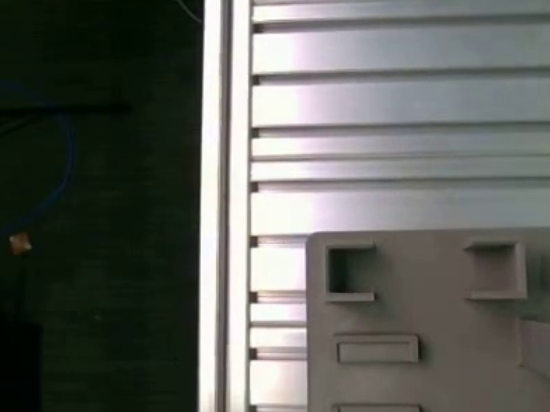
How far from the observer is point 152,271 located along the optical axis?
1.269 metres

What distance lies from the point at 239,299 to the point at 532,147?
0.233m

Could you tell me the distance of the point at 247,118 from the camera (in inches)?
16.26

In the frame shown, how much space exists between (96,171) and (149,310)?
342mm

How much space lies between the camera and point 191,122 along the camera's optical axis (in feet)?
4.263

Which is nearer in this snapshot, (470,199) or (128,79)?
(470,199)

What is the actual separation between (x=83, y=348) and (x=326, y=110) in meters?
1.057

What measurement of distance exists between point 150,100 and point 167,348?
564 mm

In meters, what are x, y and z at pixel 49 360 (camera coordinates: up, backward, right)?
(-0.349, -1.281, -0.502)

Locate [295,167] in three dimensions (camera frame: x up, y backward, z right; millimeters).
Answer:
(27, -404, 15)

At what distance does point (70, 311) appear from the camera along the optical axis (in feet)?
4.230

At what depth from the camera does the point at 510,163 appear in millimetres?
375

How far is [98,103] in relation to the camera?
1345 mm

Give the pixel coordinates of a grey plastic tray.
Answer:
[474,330]

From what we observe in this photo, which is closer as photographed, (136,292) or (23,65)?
(136,292)

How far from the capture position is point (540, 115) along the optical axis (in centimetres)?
37.5

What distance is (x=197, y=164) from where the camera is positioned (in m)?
1.284

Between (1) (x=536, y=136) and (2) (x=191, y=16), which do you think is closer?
(1) (x=536, y=136)

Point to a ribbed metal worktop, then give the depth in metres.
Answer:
[448, 35], 0.396 metres
